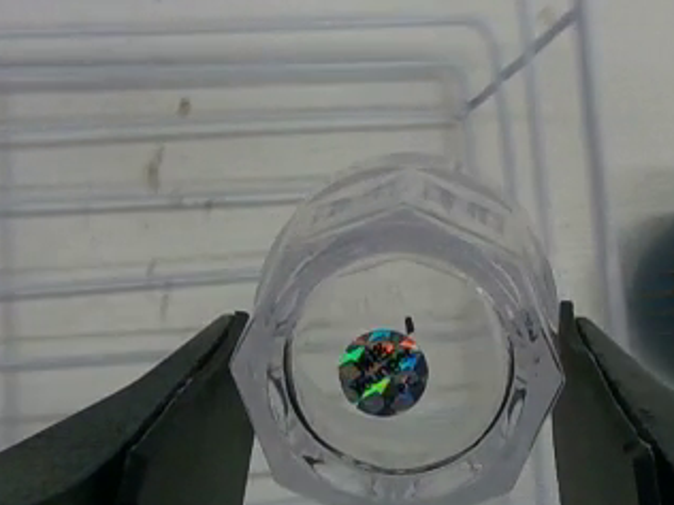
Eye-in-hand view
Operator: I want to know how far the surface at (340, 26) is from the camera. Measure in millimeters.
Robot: 360 mm.
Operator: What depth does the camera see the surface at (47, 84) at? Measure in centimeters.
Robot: 35.6 cm.
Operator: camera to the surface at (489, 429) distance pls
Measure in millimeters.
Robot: 132 mm.
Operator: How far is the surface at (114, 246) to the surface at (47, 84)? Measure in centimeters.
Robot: 7.3 cm.
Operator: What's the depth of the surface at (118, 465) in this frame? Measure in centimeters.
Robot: 9.1 cm.
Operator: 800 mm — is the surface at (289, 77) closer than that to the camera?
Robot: Yes.
